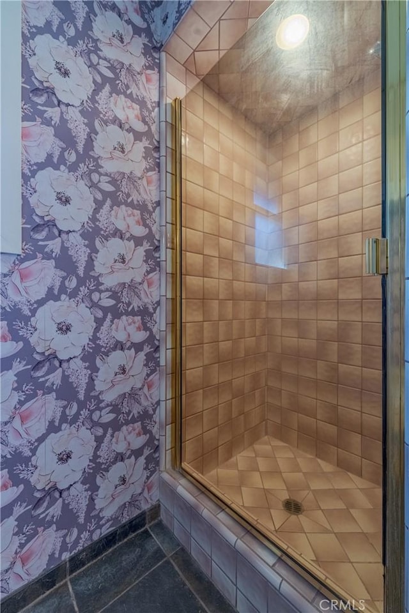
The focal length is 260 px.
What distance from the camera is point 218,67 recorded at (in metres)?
1.20

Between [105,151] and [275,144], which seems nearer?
[105,151]

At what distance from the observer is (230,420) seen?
139cm

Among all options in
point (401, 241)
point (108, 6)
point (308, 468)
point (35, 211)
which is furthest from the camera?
point (308, 468)

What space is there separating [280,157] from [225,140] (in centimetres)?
41

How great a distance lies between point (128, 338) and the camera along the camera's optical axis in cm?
99

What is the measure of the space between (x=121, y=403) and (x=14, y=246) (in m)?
0.64

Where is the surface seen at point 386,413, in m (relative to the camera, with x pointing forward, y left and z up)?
(0.57, -0.41, -0.24)

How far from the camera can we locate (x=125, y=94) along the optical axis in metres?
0.98

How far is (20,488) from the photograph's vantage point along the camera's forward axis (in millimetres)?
750

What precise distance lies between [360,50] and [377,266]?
3.85 feet

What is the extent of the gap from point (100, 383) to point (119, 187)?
2.40ft

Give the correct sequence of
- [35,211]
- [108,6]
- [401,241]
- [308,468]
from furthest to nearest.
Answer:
[308,468] → [108,6] → [35,211] → [401,241]

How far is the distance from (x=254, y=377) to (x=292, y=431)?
397mm

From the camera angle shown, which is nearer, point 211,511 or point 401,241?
point 401,241

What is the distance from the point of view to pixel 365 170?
123 centimetres

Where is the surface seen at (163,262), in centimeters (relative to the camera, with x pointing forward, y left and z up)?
(109, 17, 19)

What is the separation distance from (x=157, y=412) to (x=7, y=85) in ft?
3.94

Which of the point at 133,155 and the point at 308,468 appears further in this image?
the point at 308,468

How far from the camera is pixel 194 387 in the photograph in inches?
47.6

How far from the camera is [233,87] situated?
130cm

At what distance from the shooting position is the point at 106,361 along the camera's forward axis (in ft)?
3.05

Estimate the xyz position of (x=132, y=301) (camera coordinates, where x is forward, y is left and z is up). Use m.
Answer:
(1.01, 0.28, 0.02)
